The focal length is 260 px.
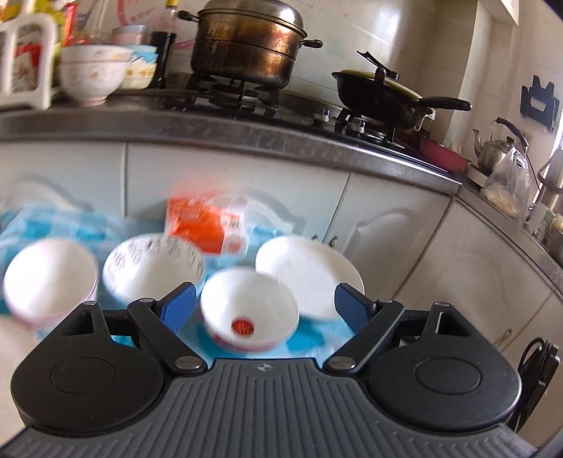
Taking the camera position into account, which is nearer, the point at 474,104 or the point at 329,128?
the point at 329,128

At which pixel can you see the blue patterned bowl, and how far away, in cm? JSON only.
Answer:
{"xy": [151, 267], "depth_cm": 31.2}

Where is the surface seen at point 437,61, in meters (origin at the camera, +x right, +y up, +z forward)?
(0.733, 0.694, 0.783)

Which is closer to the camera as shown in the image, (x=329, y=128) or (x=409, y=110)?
(x=329, y=128)

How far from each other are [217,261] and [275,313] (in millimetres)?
125

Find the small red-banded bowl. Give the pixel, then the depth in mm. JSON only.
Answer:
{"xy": [248, 309], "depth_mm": 297}

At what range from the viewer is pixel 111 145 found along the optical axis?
1.091 feet

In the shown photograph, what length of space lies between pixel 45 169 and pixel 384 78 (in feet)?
2.322

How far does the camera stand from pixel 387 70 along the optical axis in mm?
602

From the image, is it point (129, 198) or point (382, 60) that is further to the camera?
point (382, 60)

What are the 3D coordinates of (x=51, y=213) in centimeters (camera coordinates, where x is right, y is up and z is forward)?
(-37.4, 1.6, 33.7)

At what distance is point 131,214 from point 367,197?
45.9 centimetres

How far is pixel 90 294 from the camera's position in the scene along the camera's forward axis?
20.9cm

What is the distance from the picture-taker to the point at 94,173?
34.6 cm

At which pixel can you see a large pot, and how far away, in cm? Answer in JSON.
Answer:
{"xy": [246, 42], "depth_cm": 42.9}

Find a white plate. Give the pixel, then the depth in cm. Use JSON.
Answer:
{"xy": [310, 273], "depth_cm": 42.6}

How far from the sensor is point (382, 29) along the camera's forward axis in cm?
76.2

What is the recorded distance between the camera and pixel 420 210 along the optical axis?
0.604 meters

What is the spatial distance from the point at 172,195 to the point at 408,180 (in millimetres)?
474

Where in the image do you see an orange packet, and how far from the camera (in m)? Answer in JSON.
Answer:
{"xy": [204, 220], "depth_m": 0.362}

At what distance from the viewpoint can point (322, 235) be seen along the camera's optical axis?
0.547 m

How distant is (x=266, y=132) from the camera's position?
14.50 inches

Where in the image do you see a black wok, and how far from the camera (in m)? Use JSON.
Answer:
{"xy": [380, 94], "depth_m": 0.550}
